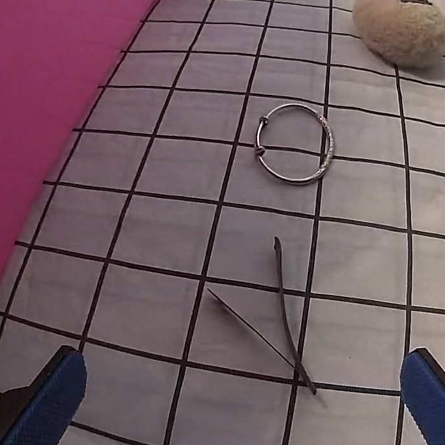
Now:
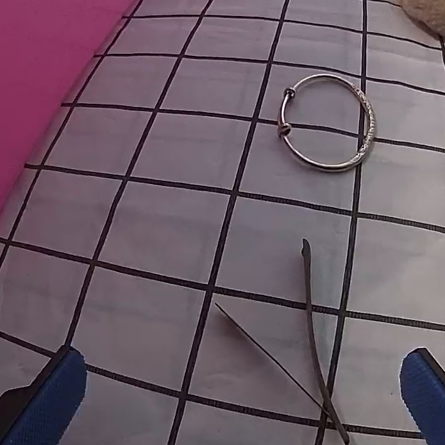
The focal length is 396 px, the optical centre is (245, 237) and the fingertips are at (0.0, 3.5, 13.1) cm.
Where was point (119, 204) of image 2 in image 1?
[126, 213]
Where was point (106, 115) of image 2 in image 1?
[110, 140]
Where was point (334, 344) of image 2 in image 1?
[302, 319]
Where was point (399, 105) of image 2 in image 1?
[355, 127]
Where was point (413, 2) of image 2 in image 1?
[370, 36]
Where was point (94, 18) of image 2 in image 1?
[95, 52]
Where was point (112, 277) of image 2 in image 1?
[123, 271]
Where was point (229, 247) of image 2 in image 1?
[217, 245]
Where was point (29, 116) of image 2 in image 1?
[44, 139]
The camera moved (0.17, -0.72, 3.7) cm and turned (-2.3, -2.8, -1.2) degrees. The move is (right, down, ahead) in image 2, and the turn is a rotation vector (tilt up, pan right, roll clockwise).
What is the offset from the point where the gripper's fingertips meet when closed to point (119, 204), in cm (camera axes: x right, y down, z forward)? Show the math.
Match in image 1: (126, 213)
Lens distortion: small
With the camera's turn undone = (126, 213) rotated by (2.3, 2.8, 1.2) degrees = (147, 195)
Parallax in x = 147 - 119 = 28 px
Pixels from centre = 147 - 245 = -98 px
Depth = (focal length * move right - pixels from centre * move ahead) / parallax = (396 * 0.17 - (-98) * 3.7) / 28 = (67.32 - (-362.6)) / 28 = 429.92 / 28 = 15.4 cm
Right of the camera: about -5.1 cm
Down from the camera: about -1.3 cm
From the fingertips = (right, down, depth) - fingertips = (-5.1, -1.3, 15.4) - (0.0, 3.5, 13.1) = (-5.1, -4.8, 2.3) cm
Between the fingers? no
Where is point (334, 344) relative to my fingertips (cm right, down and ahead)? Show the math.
Match in image 1: (302, 319)
Lens distortion: too large to triangulate
Depth: about 12.5 cm
Right of the camera: about 3.0 cm
Down from the camera: about 3.5 cm
From the fingertips = (right, down, depth) - fingertips = (3.0, 3.5, 12.5) - (0.0, 3.5, 13.1) = (3.0, 0.0, -0.6) cm
Between the fingers? maybe
